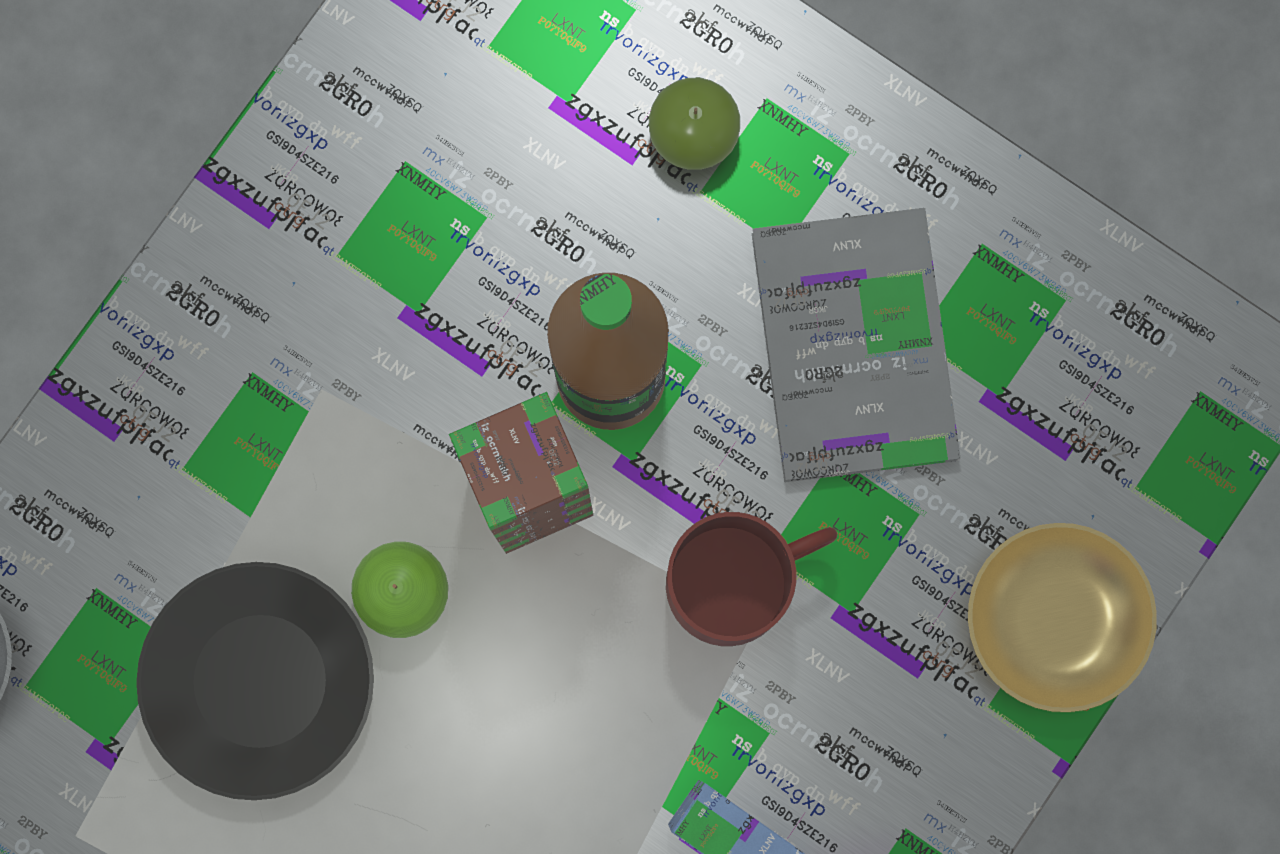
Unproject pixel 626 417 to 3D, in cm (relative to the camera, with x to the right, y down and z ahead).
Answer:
(-0.9, -0.6, 169.4)

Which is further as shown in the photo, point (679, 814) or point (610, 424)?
point (610, 424)

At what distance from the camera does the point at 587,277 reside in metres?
1.568

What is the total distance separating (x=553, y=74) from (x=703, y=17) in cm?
11.4

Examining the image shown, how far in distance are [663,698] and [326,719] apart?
231 mm

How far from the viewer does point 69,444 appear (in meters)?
1.746

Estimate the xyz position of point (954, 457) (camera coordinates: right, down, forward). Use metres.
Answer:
(0.216, 0.021, 1.729)

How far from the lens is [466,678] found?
172.5cm

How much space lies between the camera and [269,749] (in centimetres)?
171.4

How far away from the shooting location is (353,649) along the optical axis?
1.709 m

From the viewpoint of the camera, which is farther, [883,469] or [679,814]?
[883,469]

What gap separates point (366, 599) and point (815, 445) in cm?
32.5

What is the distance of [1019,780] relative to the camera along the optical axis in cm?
171.7

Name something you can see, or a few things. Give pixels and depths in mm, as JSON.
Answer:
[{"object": "box", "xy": [523, 473], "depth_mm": 1538}, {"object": "bowl", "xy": [1062, 617], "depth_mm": 1728}]

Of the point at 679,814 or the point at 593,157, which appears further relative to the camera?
the point at 593,157

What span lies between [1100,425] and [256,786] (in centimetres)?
63.1

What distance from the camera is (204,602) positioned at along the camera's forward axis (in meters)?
1.716

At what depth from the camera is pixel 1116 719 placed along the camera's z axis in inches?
99.38
